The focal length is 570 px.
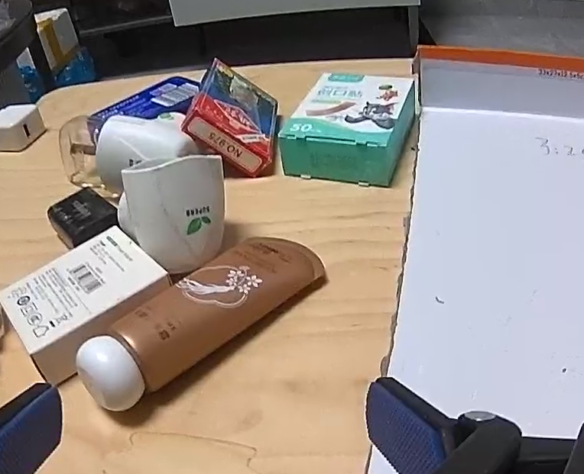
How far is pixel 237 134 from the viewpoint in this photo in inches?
13.81

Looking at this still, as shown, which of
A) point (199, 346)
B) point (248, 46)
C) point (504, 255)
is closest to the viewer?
point (199, 346)

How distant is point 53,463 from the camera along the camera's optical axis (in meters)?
0.211

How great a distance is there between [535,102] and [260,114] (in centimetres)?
20.1

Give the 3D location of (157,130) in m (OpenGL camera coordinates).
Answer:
(-0.080, 0.064, -0.331)

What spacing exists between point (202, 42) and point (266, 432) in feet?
5.206

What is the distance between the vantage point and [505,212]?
308 mm

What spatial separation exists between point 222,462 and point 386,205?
0.178m

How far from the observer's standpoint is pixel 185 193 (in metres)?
0.271

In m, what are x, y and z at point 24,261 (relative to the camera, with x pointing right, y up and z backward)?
(-0.163, -0.015, -0.323)

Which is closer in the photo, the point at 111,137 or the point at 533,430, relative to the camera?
the point at 533,430

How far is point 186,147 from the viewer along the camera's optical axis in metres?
0.331

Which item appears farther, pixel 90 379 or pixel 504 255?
pixel 504 255

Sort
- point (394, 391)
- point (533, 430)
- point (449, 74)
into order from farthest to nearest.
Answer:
point (449, 74) > point (533, 430) > point (394, 391)

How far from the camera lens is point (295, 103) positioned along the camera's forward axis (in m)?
0.445

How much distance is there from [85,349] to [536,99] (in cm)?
34.3

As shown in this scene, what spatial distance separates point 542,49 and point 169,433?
5.195 feet

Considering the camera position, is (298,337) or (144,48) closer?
(298,337)

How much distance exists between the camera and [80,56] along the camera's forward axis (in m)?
1.405

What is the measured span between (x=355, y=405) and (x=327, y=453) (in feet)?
0.082

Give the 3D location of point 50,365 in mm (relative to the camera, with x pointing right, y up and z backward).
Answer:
(-108, -59, -237)

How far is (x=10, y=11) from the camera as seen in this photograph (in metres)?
0.674

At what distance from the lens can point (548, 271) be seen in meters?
0.268
